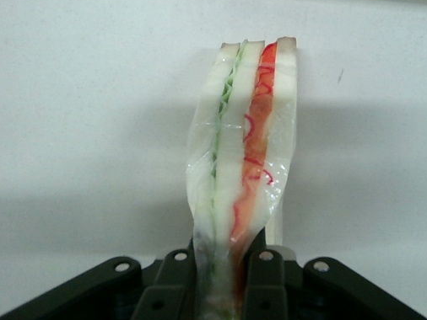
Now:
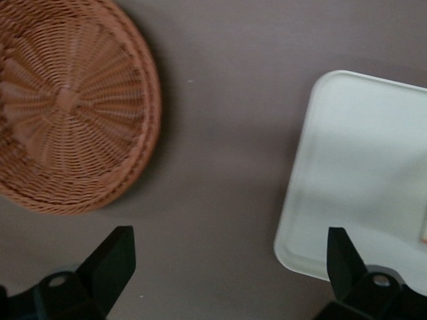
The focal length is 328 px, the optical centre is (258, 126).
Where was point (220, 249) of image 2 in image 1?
out of view
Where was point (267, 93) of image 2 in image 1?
out of view
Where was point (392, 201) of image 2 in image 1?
[133, 193]
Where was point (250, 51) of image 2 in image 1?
out of view
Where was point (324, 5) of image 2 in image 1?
out of view
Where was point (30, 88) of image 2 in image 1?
out of view
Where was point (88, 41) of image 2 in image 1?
out of view
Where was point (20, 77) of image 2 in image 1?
out of view
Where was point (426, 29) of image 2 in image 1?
out of view
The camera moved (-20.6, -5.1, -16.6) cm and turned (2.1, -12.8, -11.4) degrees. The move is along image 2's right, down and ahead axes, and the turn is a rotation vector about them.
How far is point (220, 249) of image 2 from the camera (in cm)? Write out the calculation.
In image 1: out of view, so can't triangulate
Depth ≈ 44.8 cm
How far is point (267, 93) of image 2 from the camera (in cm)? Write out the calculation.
In image 1: out of view, so can't triangulate
Depth ≈ 40.8 cm
